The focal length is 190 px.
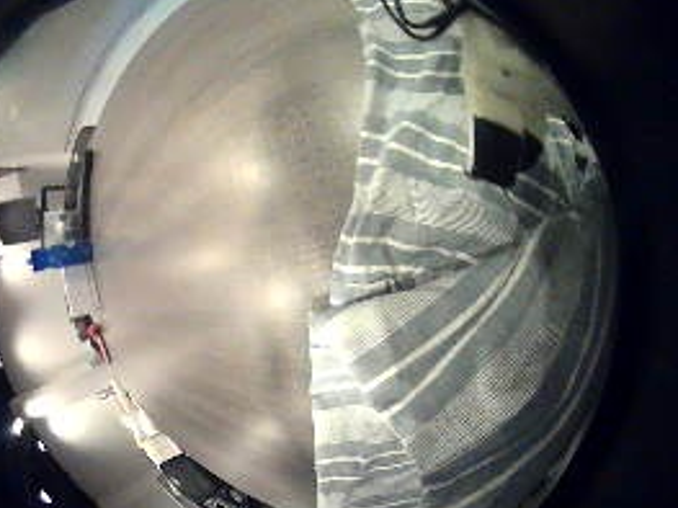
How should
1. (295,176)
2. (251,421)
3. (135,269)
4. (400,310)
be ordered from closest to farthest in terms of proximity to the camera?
(400,310) < (295,176) < (251,421) < (135,269)

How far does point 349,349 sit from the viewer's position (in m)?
0.081

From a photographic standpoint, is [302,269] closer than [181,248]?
Yes

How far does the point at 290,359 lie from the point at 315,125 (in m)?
0.159

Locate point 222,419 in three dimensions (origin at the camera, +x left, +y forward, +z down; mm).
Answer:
(126, 152, 203)

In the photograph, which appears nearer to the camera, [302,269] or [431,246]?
[431,246]

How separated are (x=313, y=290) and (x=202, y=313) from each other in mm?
116

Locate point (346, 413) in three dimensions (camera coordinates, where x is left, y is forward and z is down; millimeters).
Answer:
(-10, 87, 87)

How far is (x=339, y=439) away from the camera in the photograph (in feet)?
0.262

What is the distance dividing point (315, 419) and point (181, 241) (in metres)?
0.186

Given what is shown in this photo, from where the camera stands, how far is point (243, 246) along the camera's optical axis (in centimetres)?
12.6

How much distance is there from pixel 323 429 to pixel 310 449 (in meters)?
0.094

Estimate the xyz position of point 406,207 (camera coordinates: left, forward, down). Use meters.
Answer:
(-0.031, 0.091, -0.021)

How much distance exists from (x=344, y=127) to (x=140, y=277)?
0.977ft

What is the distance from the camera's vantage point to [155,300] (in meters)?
0.163

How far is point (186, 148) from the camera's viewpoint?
134 millimetres

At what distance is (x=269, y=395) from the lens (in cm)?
13.1

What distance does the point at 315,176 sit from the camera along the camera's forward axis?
0.111 metres

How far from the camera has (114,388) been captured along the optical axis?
100.5 centimetres

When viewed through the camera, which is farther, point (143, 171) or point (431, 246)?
point (143, 171)

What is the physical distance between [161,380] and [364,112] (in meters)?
0.429

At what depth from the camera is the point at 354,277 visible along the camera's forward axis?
0.093m

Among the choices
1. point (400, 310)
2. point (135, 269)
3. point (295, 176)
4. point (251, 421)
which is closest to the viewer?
point (400, 310)
